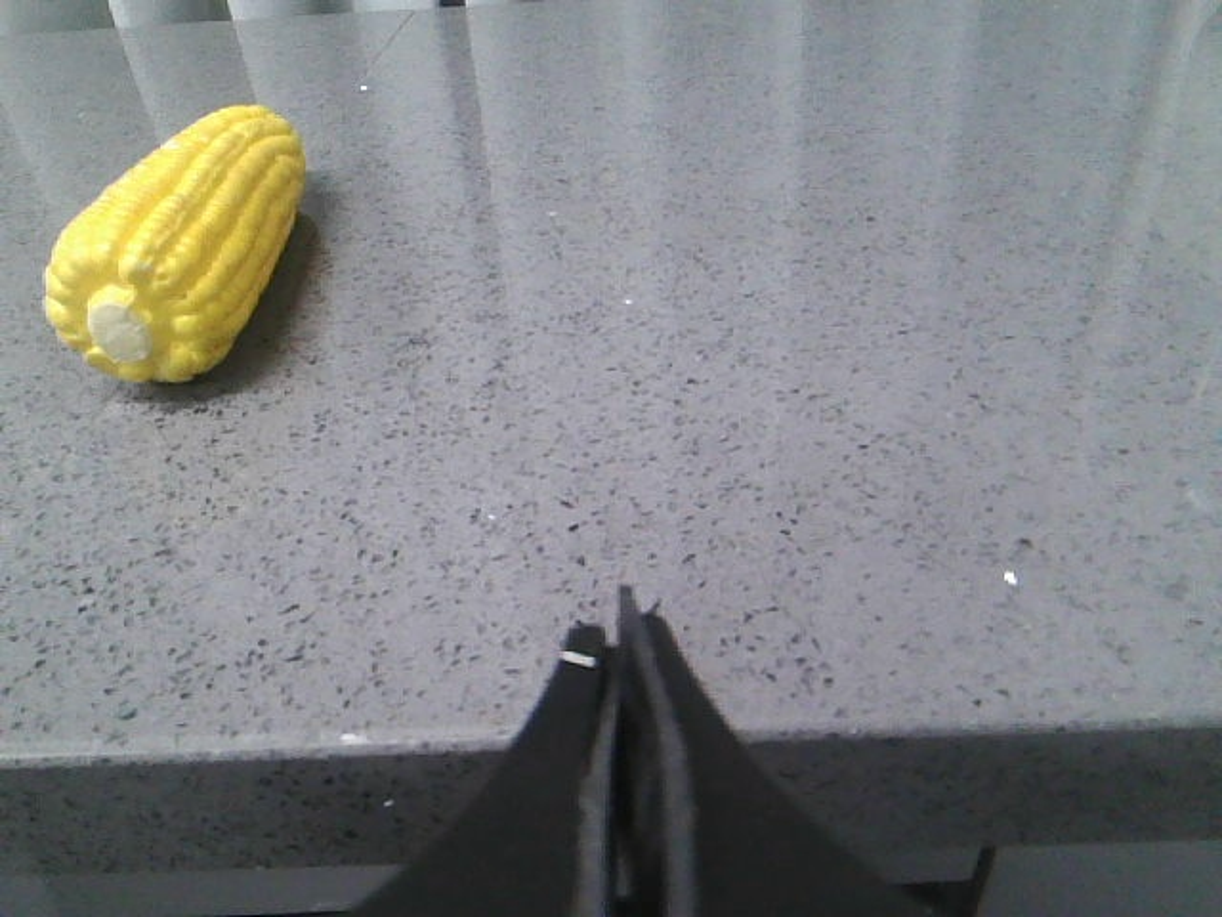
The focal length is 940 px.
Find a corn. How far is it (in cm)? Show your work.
Location: (159, 272)
Endpoints: (121, 177), (253, 310)
Size in pixels = sqrt((253 - 121)^2 + (310 - 177)^2) = 187 px
True size: about 5.3 cm
Distance from the camera = focal length * true size / size in pixels = 940 * 5.3 / 187 = 26.6 cm
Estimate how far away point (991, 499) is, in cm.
21.3
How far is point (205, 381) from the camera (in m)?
0.28
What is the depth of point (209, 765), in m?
0.17
